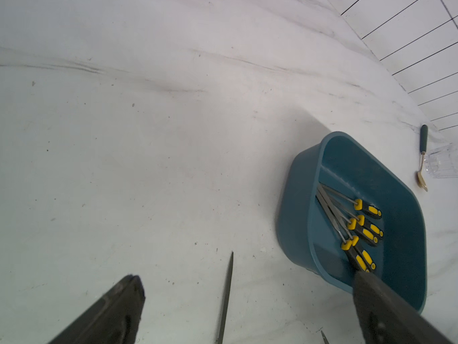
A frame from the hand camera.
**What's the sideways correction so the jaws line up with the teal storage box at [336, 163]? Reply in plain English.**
It's 0.141 meters to the right.

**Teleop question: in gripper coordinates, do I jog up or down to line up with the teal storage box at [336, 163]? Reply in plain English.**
You'd move down.

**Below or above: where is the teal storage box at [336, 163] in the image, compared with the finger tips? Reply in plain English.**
In the image, the teal storage box at [336, 163] is above the finger tips.

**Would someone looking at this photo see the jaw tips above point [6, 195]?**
No.

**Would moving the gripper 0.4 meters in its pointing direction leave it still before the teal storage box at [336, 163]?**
no

